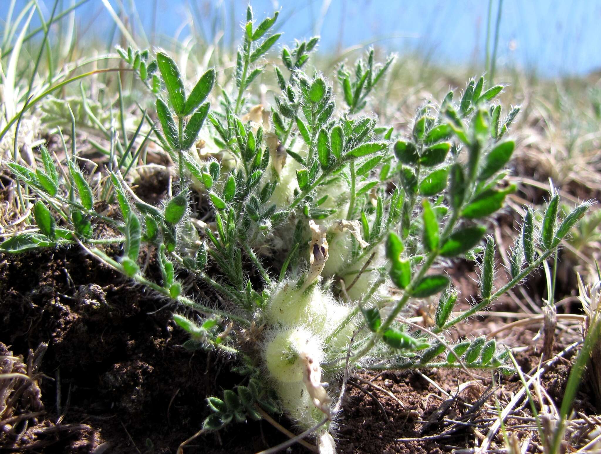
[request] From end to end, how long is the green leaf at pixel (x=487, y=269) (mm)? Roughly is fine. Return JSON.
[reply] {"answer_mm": 12}
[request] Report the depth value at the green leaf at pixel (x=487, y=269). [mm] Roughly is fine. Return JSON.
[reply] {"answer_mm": 116}
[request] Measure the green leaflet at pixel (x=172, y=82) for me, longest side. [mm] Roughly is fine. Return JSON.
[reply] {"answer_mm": 11}
